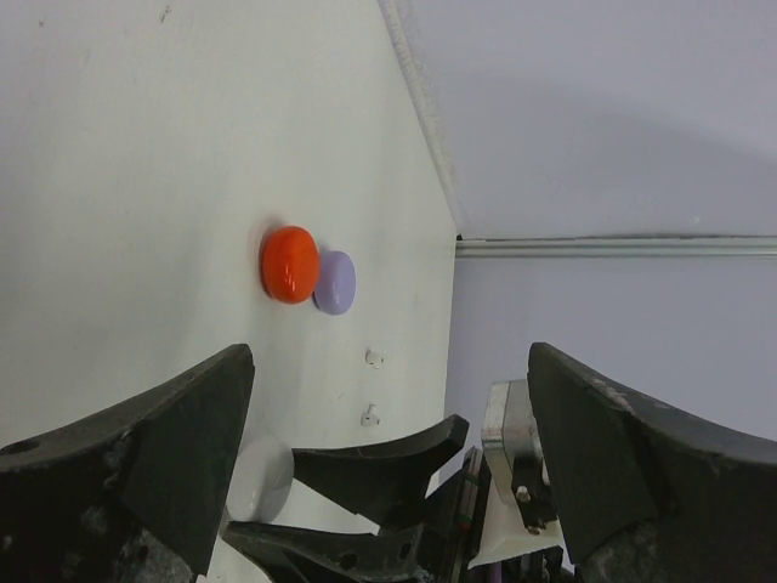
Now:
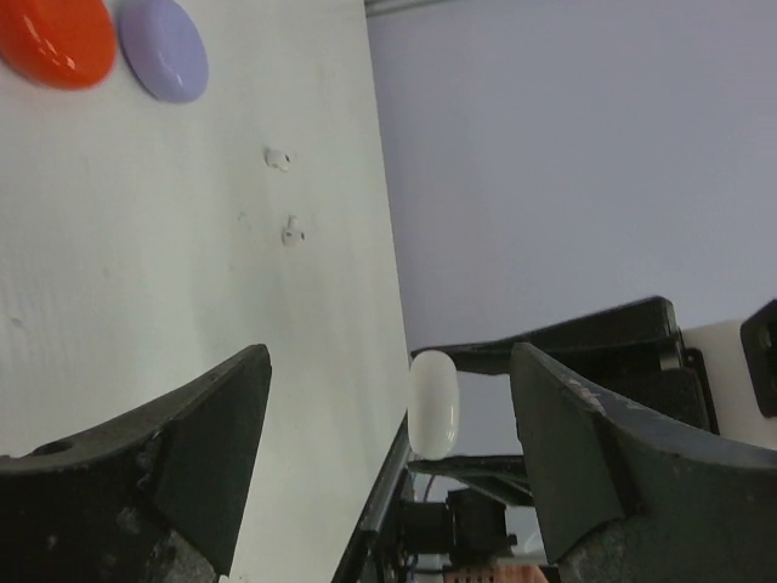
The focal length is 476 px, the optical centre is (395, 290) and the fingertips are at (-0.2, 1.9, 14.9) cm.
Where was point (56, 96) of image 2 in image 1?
[280, 306]
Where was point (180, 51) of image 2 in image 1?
[343, 283]
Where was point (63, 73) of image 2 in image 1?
[290, 294]
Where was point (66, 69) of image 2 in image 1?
[290, 292]
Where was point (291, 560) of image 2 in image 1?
out of view
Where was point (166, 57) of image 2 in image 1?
[336, 287]
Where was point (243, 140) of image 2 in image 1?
[357, 343]
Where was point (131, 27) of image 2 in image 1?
[323, 271]
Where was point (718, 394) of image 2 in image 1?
out of view
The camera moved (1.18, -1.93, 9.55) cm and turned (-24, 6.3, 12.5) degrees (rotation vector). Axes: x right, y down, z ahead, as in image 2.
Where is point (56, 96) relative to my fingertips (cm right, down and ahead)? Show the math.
In image 1: (280, 306)
Lens distortion: small
With the camera's turn undone = (280, 306) rotated by (24, -6.3, -12.5) degrees = (196, 130)
Parallax in x = 196 - 56 = 140 px
Pixels from centre = 196 - 395 = -199 px
Depth = (focal length × move right - pixels from centre × move ahead) / parallax = (476 × 1.18 - (-199) × 9.55) / 140 = (561.68 - (-1900.45)) / 140 = 2462.13 / 140 = 17.6 cm
Right of the camera ≈ -12.8 cm
Down from the camera ≈ -7.3 cm
Offset = (right, down, depth) - fingertips = (-12.8, -7.3, 17.6) - (-0.2, 1.9, 14.9) = (-12.6, -9.2, 2.7) cm
Between the fingers? no
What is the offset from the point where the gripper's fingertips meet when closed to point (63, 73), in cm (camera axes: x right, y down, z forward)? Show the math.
In image 1: (290, 294)
Lens distortion: small
With the camera's turn undone = (290, 294) rotated by (24, -6.3, -12.5) degrees = (203, 114)
Parallax in x = 203 - 63 = 140 px
Pixels from centre = 203 - 395 = -192 px
Depth = (focal length × move right - pixels from centre × move ahead) / parallax = (476 × 1.18 - (-192) × 9.55) / 140 = (561.68 - (-1833.6)) / 140 = 2395.28 / 140 = 17.1 cm
Right of the camera ≈ -12.1 cm
Down from the camera ≈ -7.9 cm
Offset = (right, down, depth) - fingertips = (-12.1, -7.9, 17.1) - (-0.2, 1.9, 14.9) = (-11.9, -9.8, 2.2) cm
Between the fingers? no
